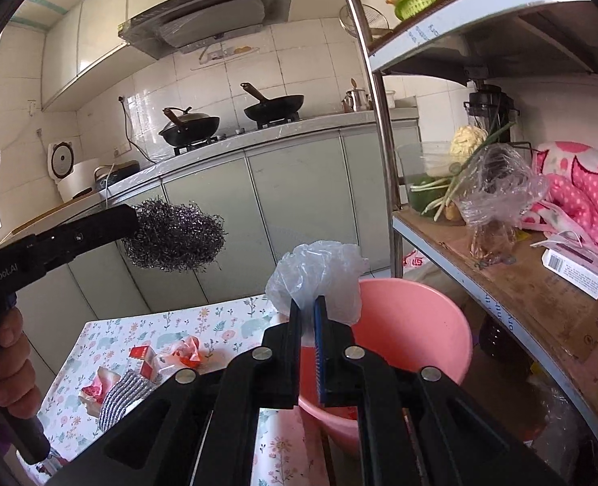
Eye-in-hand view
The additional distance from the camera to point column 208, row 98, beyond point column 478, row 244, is thirty-nine inches.
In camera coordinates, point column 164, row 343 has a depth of fourteen inches.
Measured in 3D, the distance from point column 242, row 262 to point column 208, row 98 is forty-two inches.
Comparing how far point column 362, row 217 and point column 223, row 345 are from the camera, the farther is point column 362, row 217.
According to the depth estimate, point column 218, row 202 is forty inches from the camera.
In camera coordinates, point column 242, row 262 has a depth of forty-five inches.
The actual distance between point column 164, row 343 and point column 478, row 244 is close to twenty-two inches.
